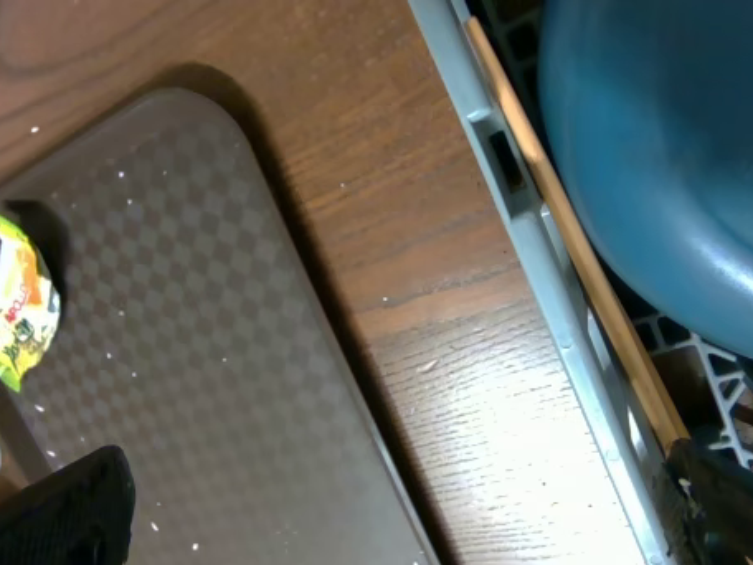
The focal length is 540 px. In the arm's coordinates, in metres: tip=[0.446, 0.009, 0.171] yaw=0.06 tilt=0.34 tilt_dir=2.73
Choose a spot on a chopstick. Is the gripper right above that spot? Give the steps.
Chopstick: at (565, 223)
Spot straight below the gripper: (500, 270)
Gap right in the image ≈ 0.027 m
Gap up in the image ≈ 0.035 m
Image right, in the arm's axes = (cos(yaw), sin(yaw)) = (cos(0.06), sin(0.06)) = (0.998, 0.060)
Image up, in the arm's axes = (-sin(yaw), cos(yaw)) = (-0.060, 0.998)
Move = gap right × image right + gap up × image up = 0.027 × (0.998, 0.060) + 0.035 × (-0.060, 0.998) = (0.025, 0.037) m
New position = tip + move = (0.446, 0.009) + (0.025, 0.037) = (0.471, 0.046) m
Distance to move = √(0.025² + 0.037²) = 0.045 m
Lined up (within 0.02 m)? 0.045 ≥ 0.02, so no
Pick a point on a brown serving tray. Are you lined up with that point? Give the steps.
Brown serving tray: at (194, 364)
Spot straight below the gripper: (500, 270)
Gap right in the image ≈ -0.184 m
Gap up in the image ≈ -0.074 m
Image right, in the arm's axes = (cos(yaw), sin(yaw)) = (cos(0.06), sin(0.06)) = (0.998, 0.060)
Image up, in the arm's axes = (-sin(yaw), cos(yaw)) = (-0.060, 0.998)
Move = gap right × image right + gap up × image up = -0.184 × (0.998, 0.060) + (-0.074) × (-0.060, 0.998) = (-0.179, -0.085) m
New position = tip + move = (0.446, 0.009) + (-0.179, -0.085) = (0.267, -0.076) m
Distance to move = √((-0.179)² + (-0.085)²) = 0.198 m
Lined up (within 0.02 m)? 0.198 ≥ 0.02, so no
